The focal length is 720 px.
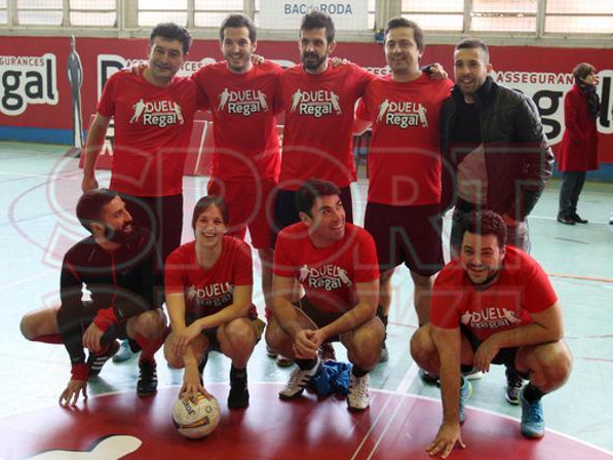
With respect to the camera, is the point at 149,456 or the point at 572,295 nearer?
the point at 149,456

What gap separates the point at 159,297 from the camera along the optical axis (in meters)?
4.42

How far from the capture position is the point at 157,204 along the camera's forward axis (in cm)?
482

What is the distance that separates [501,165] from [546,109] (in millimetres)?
9893

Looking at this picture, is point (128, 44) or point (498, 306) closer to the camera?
point (498, 306)

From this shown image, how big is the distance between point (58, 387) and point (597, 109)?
7756 millimetres

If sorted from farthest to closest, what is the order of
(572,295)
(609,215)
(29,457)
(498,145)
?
(609,215) → (572,295) → (498,145) → (29,457)

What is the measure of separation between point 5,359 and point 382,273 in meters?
2.51

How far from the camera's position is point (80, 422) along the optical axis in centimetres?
387

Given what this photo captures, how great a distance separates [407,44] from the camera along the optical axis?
14.4 ft

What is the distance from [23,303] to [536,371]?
4.02 metres

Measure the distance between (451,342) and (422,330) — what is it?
24 centimetres

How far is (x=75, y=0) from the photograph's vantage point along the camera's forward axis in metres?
16.7

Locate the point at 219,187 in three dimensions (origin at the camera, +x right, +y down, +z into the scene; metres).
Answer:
(-0.60, -0.29, 4.95)

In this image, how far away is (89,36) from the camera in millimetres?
16199

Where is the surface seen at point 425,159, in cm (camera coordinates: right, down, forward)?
(73, -43, 445)

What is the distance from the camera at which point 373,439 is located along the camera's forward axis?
3732 millimetres

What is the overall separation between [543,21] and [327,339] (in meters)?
11.4

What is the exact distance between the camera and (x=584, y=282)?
6.71 metres

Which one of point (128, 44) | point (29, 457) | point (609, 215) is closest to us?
point (29, 457)

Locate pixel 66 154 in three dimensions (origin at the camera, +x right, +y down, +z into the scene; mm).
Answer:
(-5091, -1599, 15246)

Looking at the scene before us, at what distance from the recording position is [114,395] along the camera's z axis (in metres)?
4.23

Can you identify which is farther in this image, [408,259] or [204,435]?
[408,259]
